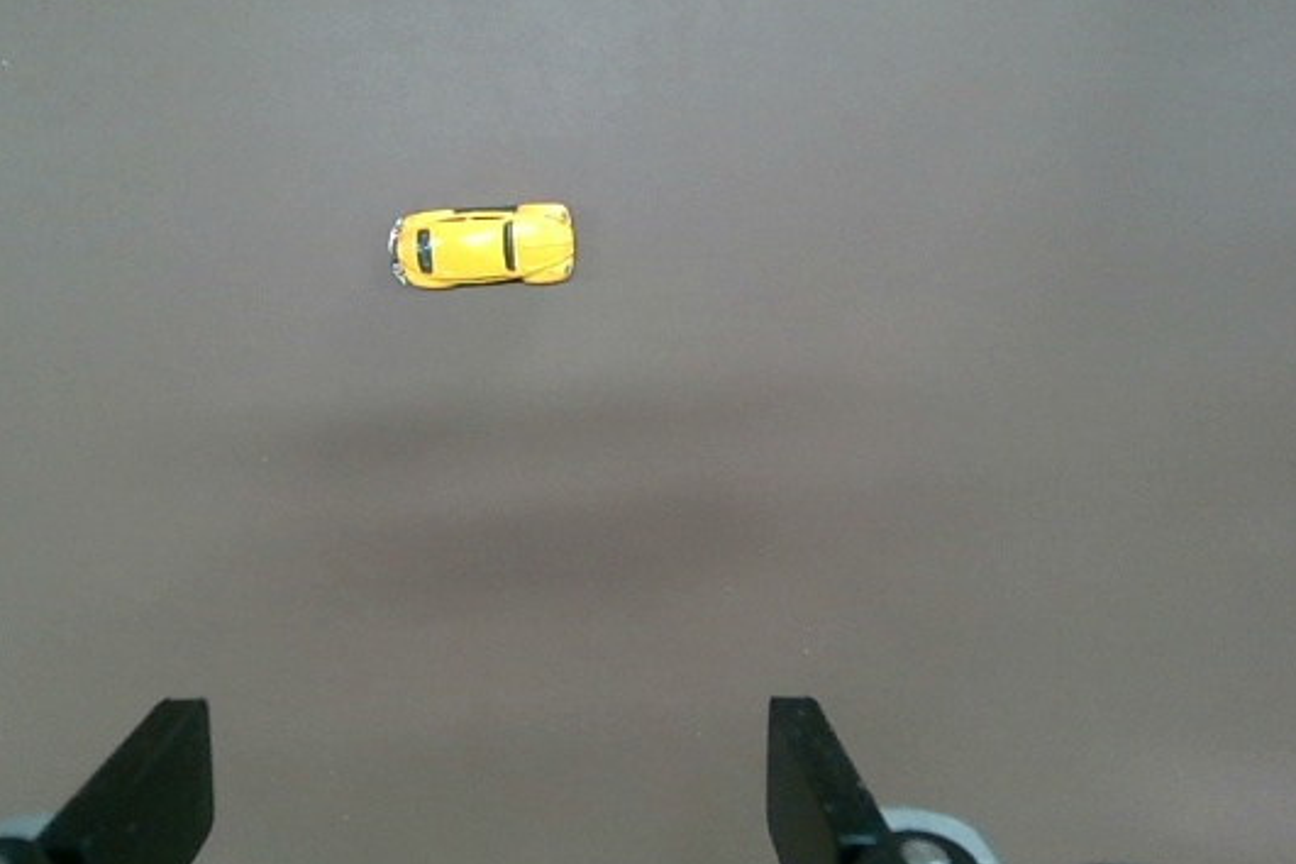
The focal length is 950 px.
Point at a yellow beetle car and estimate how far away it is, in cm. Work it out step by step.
Location: (464, 245)
Edges: (389, 250), (574, 242)
Size in pixels = √((574 - 389)² + (250 - 242)²) = 185 px
True size ≈ 11.1 cm
Distance from the camera = focal length × true size / size in pixels = 950 × 11.1 / 185 = 57.0 cm
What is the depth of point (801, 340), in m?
0.59
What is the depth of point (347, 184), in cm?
57.7
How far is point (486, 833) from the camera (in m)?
0.65
